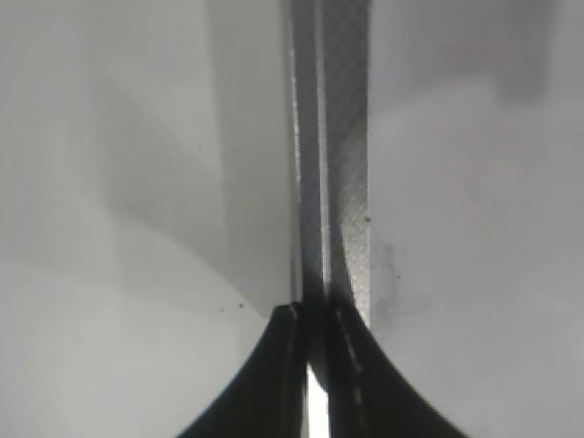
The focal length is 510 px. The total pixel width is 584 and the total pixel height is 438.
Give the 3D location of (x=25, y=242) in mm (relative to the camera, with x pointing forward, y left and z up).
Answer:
(118, 60, -5)

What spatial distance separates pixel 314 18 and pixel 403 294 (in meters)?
0.069

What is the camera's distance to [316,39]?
0.342 feet

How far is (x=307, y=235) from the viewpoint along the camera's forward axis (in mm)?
117

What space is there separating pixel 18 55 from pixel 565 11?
0.116 m

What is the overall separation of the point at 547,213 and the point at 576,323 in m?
0.034

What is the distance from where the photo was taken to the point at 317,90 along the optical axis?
107 mm

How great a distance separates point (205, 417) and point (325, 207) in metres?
0.055

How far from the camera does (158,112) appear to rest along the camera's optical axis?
0.361 ft

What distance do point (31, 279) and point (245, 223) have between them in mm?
51

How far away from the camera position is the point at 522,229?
125 millimetres

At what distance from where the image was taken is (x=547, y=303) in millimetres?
132

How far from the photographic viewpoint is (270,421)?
7.3cm

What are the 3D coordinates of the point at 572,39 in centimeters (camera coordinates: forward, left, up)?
(11.2, -6.2, 4.0)

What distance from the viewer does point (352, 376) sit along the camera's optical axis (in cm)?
8.6

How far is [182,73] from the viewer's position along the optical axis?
0.354 ft

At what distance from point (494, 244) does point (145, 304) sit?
86 mm

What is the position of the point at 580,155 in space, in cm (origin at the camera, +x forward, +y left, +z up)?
(12.0, -6.9, 1.5)
